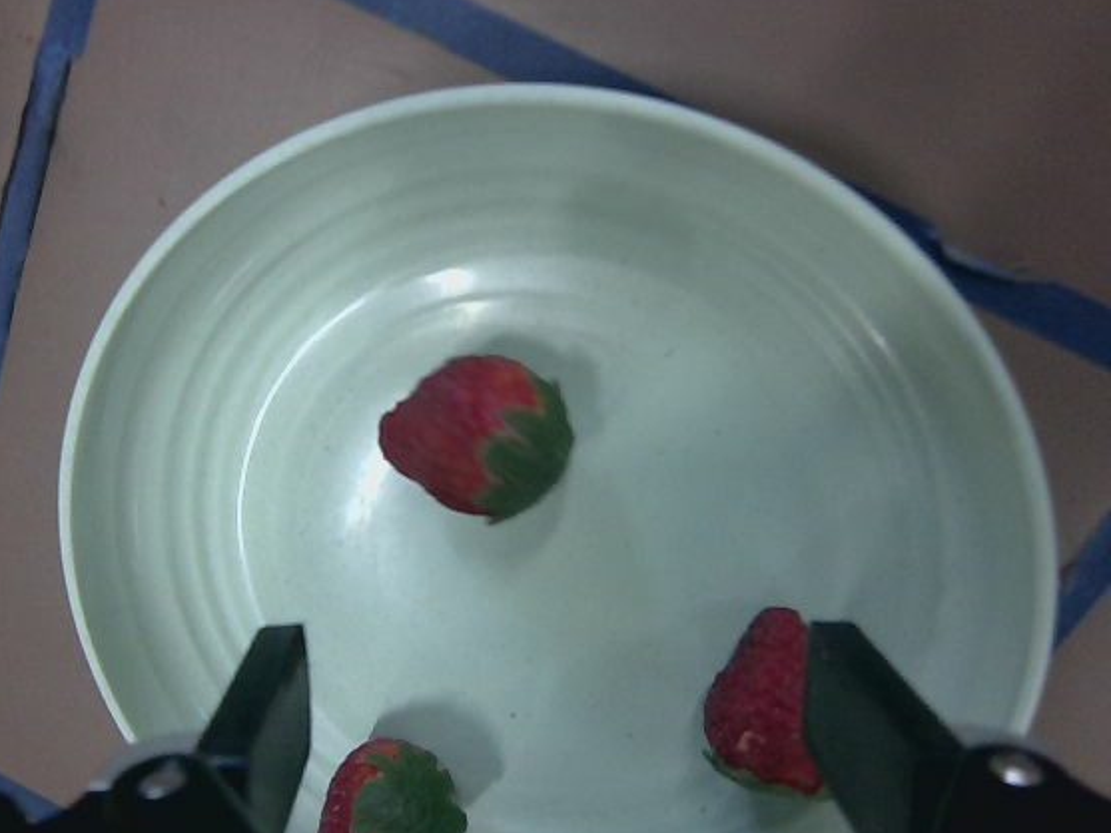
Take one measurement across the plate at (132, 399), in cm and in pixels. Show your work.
True size ~ 19.0 cm
Edges: (60, 500), (1050, 500)
Apparent size = 1050 - 60 = 990 px
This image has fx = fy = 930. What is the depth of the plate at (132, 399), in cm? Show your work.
Depth = focal length * true size / apparent size = 930 * 19.0 / 990 = 17.8 cm
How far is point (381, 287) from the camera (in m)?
0.186
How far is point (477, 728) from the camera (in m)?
0.218
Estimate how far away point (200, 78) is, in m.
0.189
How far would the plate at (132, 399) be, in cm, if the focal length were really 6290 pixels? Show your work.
Depth = focal length * true size / apparent size = 6290 * 19.0 / 990 = 120.7 cm
